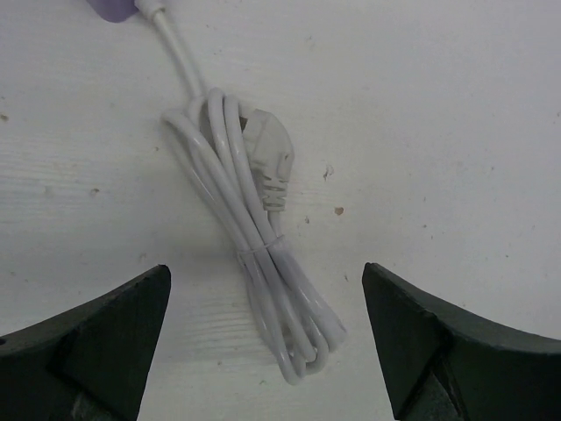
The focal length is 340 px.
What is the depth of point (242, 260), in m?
0.206
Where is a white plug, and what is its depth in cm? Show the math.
Location: (266, 150)
Endpoints: (261, 111), (283, 209)
Span in the image = √((283 - 261)² + (209 - 111)²) = 100 px
Actual span ≈ 5.7 cm
Distance = focal length × actual span / span in the image = 340 × 5.7 / 100 = 19.4 cm
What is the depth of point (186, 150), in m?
0.205
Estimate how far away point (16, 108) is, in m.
0.182
